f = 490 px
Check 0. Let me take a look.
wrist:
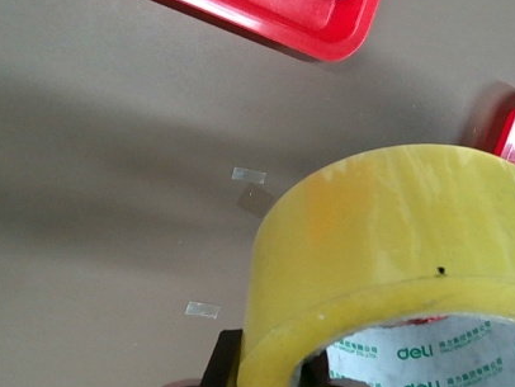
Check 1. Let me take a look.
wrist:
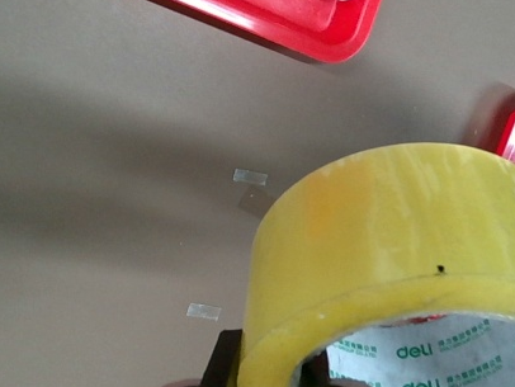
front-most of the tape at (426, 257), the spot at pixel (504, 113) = tape at (426, 257)
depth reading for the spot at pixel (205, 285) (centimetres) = 46.0
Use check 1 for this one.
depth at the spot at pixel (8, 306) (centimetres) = 40.0
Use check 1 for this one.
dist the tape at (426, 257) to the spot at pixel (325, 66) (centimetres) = 35.0
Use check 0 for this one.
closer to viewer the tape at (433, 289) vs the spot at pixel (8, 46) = tape at (433, 289)
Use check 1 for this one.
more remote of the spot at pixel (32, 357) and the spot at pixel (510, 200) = spot at pixel (32, 357)
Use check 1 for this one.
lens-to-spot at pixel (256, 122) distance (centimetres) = 42.6
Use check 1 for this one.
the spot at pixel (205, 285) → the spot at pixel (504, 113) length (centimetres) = 37.9
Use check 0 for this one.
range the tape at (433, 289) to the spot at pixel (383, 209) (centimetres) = 2.4
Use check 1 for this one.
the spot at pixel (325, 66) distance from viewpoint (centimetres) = 43.2
